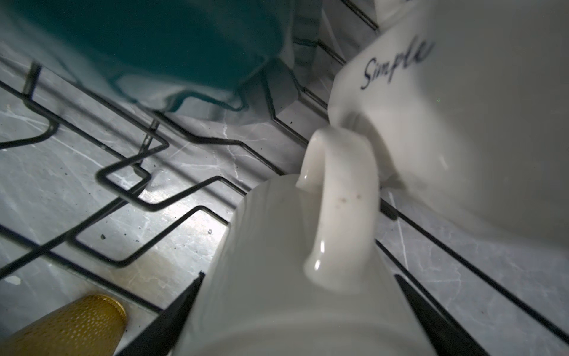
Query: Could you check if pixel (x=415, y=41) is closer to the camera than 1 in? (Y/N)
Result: N
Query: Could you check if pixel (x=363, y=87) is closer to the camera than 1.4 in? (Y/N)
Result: N
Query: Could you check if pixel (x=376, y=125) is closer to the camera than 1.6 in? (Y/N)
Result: N
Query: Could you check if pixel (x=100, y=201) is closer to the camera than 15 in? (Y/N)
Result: Y
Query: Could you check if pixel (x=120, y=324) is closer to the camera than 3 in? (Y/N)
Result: N
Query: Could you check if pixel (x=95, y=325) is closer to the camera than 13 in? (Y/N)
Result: Y
